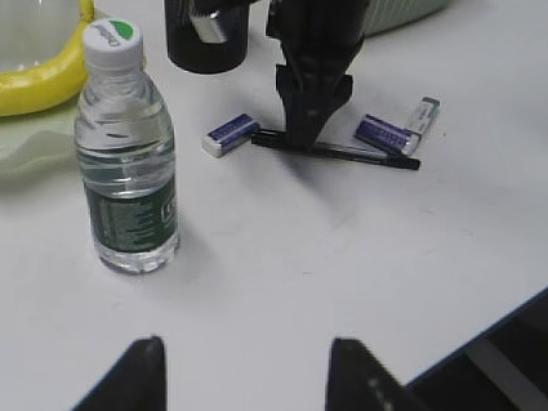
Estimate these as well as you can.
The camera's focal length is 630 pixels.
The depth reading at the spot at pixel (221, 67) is 595 mm.
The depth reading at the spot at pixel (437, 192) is 510 mm.
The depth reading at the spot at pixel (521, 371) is 1176 mm.
